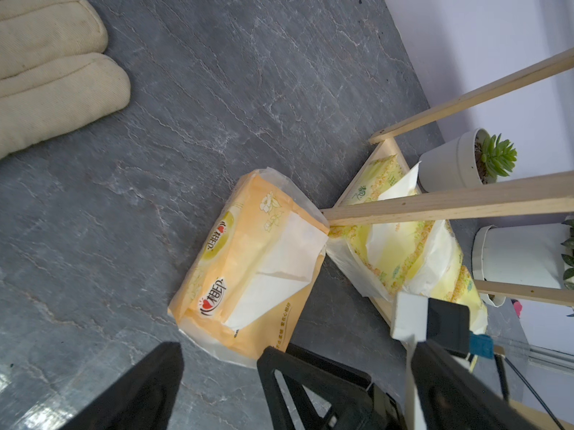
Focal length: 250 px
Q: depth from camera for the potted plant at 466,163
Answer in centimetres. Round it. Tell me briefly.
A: Roughly 35cm.
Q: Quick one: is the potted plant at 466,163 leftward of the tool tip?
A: No
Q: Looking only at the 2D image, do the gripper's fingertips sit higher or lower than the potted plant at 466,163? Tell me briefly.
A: In the 2D image, the gripper's fingertips appear lower than the potted plant at 466,163.
